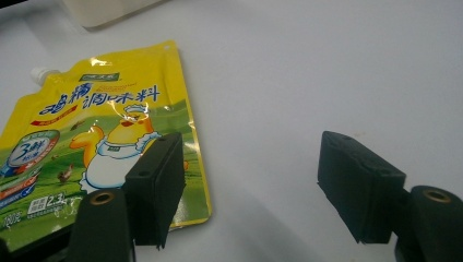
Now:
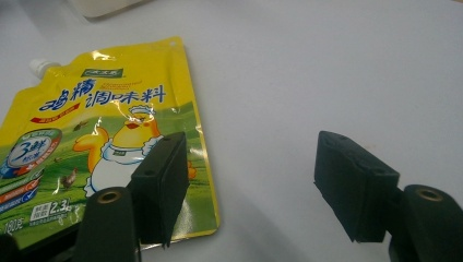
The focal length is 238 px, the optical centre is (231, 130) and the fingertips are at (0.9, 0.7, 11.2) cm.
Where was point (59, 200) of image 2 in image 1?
[55, 193]
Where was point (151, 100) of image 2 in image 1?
[145, 100]
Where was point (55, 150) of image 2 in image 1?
[52, 148]
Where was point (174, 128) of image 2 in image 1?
[167, 124]
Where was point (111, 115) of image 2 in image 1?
[107, 114]
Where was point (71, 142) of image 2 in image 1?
[68, 140]
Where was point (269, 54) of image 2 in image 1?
[262, 53]
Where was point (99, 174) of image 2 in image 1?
[94, 168]
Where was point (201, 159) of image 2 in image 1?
[193, 153]
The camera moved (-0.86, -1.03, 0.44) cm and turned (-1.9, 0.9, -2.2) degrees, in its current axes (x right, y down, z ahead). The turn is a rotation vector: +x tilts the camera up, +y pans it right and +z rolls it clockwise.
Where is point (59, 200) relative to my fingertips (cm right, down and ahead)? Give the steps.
Match in image 1: (55, 193)
Lens distortion: small
Without the rotation = (55, 193) rotated by (1.9, -0.9, 2.2) degrees = (48, 178)
Shift in y = 178 − 200 = -22 px
Pixels from centre = 178 − 130 = 48 px
Depth = (focal length × move down − pixels from centre × move ahead) ÷ shift = (238 × (-1.03) − 48 × 0.44) ÷ (-22) = (-245.14 − 21.12) ÷ (-22) = -266.26 ÷ (-22) = 12.1 cm
Right of the camera = (x − centre x) × depth ÷ focal length = (59 − 231) × 12.1 ÷ 238 = -8.7 cm
Down from the camera = (y − centre y) × depth ÷ focal length = (200 − 130) × 12.1 ÷ 238 = 3.6 cm
Offset = (right, down, depth) − fingertips = (-8.7, 3.6, 12.1) − (0.9, 0.7, 11.2) = (-9.6, 2.9, 0.9) cm
If I closed now, would that point be between the fingertips? no
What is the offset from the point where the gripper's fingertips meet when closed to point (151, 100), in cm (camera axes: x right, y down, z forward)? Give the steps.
Match in image 1: (145, 100)
Lens distortion: small
Without the rotation = (145, 100) rotated by (1.9, -0.9, 2.2) degrees = (142, 88)
Shift in y = 88 − 100 = -12 px
Pixels from centre = 88 − 130 = -42 px
Depth = (focal length × move down − pixels from centre × move ahead) ÷ shift = (238 × (-1.03) − (-42) × 0.44) ÷ (-12) = (-245.14 − (-18.48)) ÷ (-12) = -226.66 ÷ (-12) = 18.9 cm
Right of the camera = (x − centre x) × depth ÷ focal length = (151 − 231) × 18.9 ÷ 238 = -6.4 cm
Down from the camera = (y − centre y) × depth ÷ focal length = (100 − 130) × 18.9 ÷ 238 = -2.4 cm
Offset = (right, down, depth) − fingertips = (-6.4, -2.4, 18.9) − (0.9, 0.7, 11.2) = (-7.3, -3.1, 7.7) cm
If I closed now, would that point be between the fingertips? no
